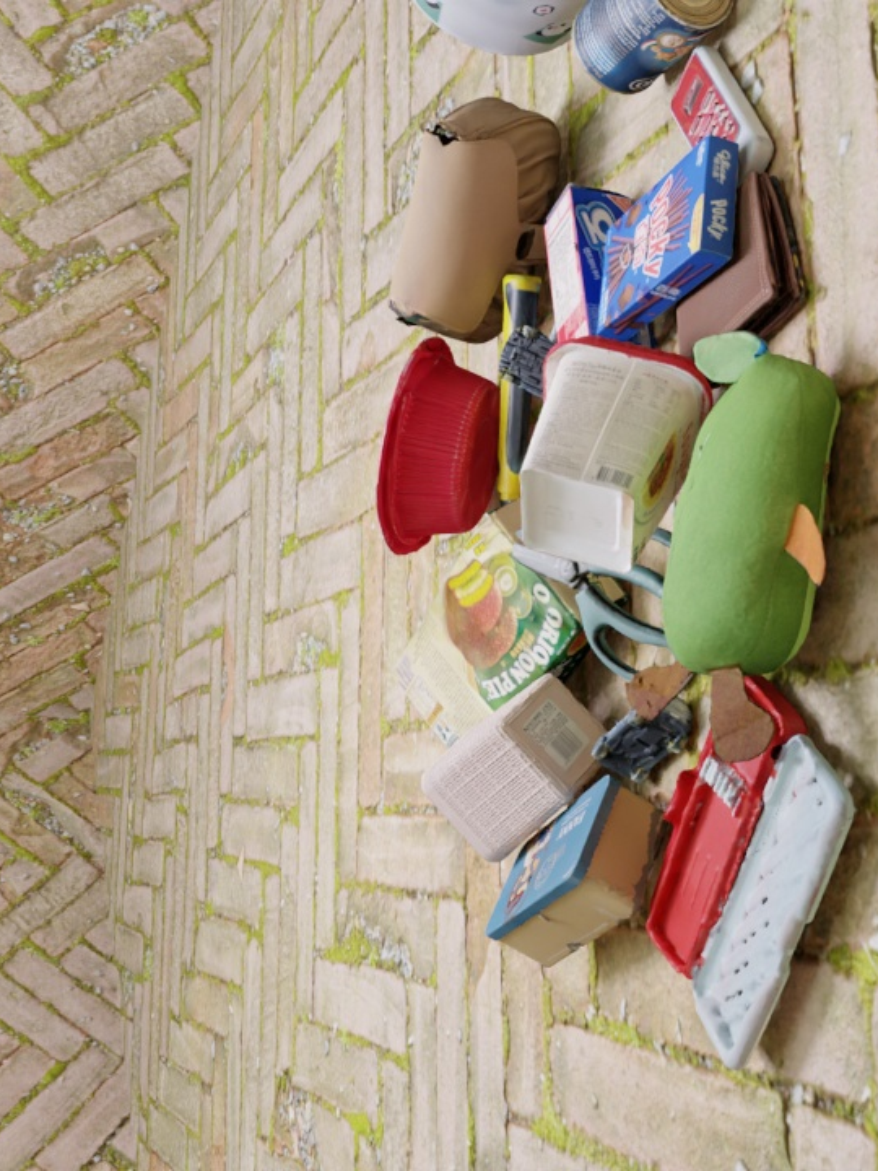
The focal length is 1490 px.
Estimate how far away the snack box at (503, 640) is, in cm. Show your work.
Edge pixels: (405, 694), (572, 593)
Real size ≈ 15.5 cm
Size in pixels = √((572 - 405)² + (694 - 593)²) = 195 px
Depth = focal length × real size / size in pixels = 1490 × 15.5 / 195 = 118.4 cm
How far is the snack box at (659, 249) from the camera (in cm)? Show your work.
Edge pixels: (735, 144), (600, 335)
Real size ≈ 16.0 cm
Size in pixels = √((735 - 600)² + (335 - 144)²) = 234 px
Depth = focal length × real size / size in pixels = 1490 × 16.0 / 234 = 101.9 cm
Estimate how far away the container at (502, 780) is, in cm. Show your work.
Edge pixels: (454, 828), (586, 708)
Real size ≈ 13.3 cm
Size in pixels = √((586 - 454)² + (828 - 708)²) = 178 px
Depth = focal length × real size / size in pixels = 1490 × 13.3 / 178 = 111.3 cm
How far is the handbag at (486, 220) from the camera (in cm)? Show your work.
Edge pixels: (505, 100), (445, 338)
Real size ≈ 20.7 cm
Size in pixels = √((505 - 445)² + (338 - 100)²) = 245 px
Depth = focal length × real size / size in pixels = 1490 × 20.7 / 245 = 125.9 cm
